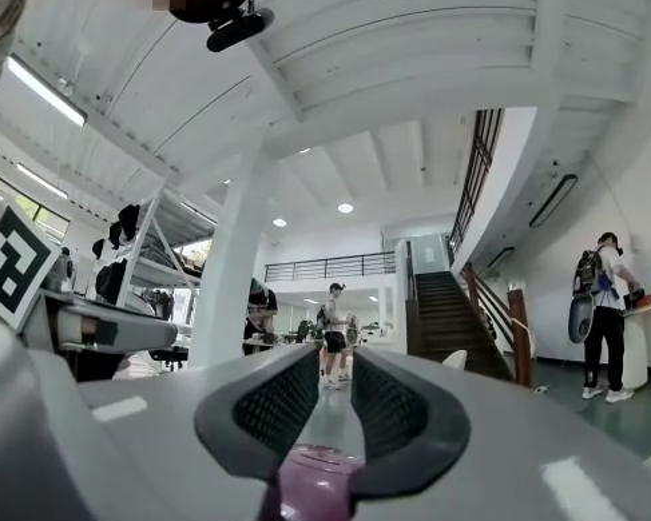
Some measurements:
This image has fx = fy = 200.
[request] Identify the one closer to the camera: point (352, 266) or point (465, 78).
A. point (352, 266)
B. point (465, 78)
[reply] B
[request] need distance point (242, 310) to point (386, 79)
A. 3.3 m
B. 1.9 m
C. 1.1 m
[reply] B
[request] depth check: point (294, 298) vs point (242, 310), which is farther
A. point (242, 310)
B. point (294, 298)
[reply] B
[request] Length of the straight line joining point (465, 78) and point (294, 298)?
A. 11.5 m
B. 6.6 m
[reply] B
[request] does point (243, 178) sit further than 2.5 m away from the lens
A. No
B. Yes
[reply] A
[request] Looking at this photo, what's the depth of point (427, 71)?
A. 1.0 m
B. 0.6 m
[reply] A
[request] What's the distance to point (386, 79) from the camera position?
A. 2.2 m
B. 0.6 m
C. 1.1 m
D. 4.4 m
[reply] C
